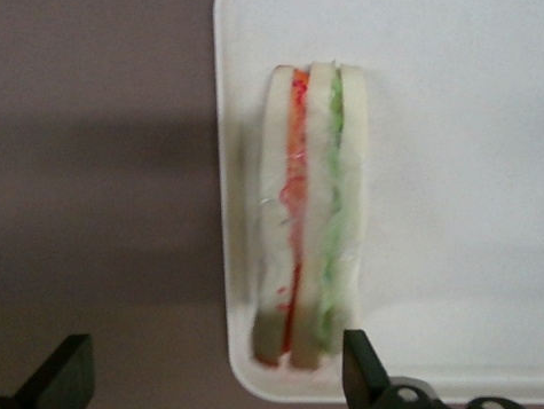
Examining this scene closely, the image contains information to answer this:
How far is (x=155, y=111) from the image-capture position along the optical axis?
25.7 centimetres

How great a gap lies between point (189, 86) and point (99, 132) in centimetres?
6.1

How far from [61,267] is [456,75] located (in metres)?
0.265

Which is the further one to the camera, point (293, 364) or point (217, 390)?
point (217, 390)

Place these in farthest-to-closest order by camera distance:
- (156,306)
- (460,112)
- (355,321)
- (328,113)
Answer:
1. (156,306)
2. (355,321)
3. (460,112)
4. (328,113)

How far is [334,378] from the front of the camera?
0.963ft

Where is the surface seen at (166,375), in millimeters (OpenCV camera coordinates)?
(-70, 114, 304)

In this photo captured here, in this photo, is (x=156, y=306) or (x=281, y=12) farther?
(x=156, y=306)

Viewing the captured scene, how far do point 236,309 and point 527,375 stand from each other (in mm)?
193

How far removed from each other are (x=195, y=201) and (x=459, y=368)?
20.0cm

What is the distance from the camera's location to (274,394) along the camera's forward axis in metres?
0.297

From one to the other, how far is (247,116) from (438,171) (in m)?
0.115

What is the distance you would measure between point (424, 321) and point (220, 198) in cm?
14.9

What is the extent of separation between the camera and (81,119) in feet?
0.853

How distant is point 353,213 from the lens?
227 millimetres

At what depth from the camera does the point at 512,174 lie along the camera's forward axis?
0.253 metres

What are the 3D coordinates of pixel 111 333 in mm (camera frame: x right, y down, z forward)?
(-105, 85, 298)

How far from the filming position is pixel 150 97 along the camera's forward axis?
10.02 inches

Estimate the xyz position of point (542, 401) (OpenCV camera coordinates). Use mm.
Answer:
(176, 128, 288)

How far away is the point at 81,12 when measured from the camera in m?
0.244

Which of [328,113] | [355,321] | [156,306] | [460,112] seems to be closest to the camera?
[328,113]

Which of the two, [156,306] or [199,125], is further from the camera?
[156,306]

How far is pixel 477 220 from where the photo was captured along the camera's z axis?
26.1 cm
